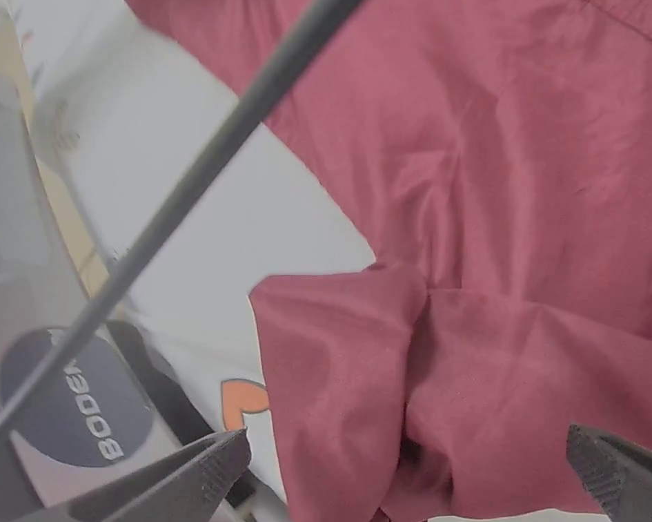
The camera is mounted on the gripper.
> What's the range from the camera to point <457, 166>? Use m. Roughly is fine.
0.16 m
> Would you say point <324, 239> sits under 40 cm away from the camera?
yes
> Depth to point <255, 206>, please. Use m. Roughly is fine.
0.21 m
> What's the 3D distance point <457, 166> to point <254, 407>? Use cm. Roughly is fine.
17 cm
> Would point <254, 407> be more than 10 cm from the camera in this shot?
yes
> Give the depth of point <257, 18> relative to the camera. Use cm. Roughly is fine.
23 cm
